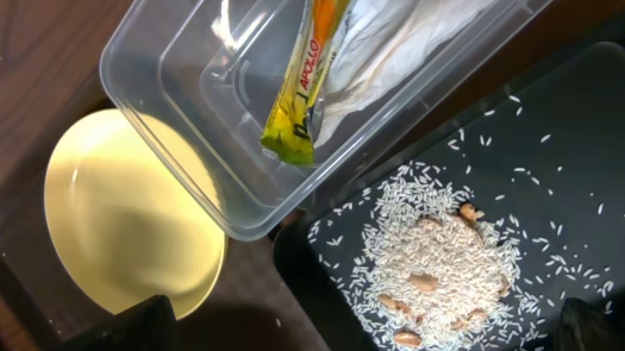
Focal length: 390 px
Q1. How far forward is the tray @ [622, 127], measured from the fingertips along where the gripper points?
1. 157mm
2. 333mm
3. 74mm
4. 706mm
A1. 1

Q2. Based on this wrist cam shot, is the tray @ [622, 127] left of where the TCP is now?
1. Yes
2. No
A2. 2

